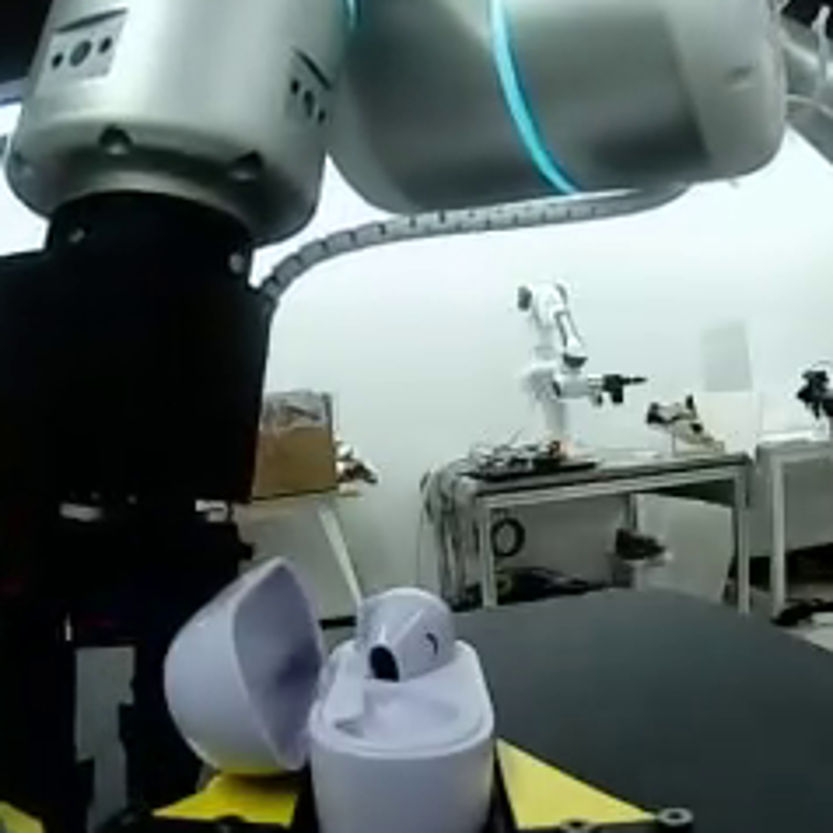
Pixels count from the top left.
What does the earbud at pixel column 407, row 631 measure across? (Unit: cm) Reply in plain English. Approximately 1.4 cm.
distance from camera to the earbud at pixel column 407, row 631? (Unit: cm) Reply in plain English. Around 10.6 cm.
